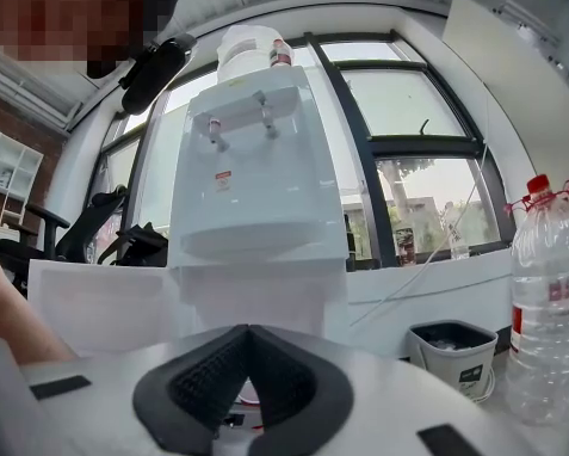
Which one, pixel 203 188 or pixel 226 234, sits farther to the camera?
pixel 203 188

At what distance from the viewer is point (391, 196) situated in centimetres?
92.7

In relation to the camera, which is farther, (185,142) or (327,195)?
(185,142)

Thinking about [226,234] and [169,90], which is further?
[169,90]

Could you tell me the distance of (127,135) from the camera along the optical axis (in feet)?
4.648

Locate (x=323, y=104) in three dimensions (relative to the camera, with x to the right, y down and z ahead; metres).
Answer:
(0.287, -0.826, 1.099)

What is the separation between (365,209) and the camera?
900 millimetres

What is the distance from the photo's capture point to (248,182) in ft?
1.037

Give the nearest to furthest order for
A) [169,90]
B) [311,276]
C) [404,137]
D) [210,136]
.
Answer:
1. [311,276]
2. [210,136]
3. [404,137]
4. [169,90]

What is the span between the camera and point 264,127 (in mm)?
345

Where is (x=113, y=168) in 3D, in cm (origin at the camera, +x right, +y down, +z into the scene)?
(-187.0, -69.4, 143.2)

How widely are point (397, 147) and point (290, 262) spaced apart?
1069 mm

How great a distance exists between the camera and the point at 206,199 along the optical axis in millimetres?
318

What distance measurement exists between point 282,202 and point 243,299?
6.72 inches

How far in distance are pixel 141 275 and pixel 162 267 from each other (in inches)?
1.62

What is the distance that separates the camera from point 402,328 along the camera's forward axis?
0.470 meters

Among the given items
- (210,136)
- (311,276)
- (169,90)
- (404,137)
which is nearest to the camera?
(311,276)

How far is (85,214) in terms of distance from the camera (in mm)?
856

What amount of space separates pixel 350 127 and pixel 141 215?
159.3 centimetres

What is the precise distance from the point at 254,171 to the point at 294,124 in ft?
0.411

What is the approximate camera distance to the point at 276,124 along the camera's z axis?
34.2cm

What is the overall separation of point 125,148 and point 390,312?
2.563 m

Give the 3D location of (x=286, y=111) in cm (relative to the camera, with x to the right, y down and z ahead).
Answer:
(1.1, -24.0, 34.1)
